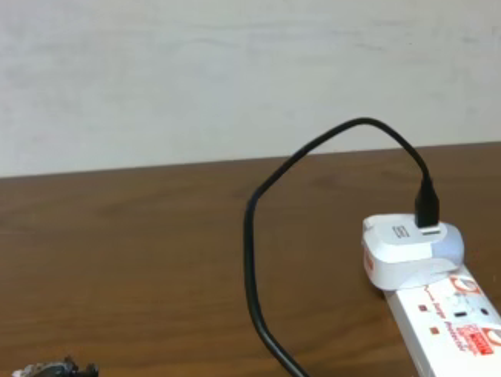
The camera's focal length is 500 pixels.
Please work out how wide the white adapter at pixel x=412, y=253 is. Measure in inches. ~2.7 in.
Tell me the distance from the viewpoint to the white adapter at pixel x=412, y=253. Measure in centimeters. ~34.3 cm.
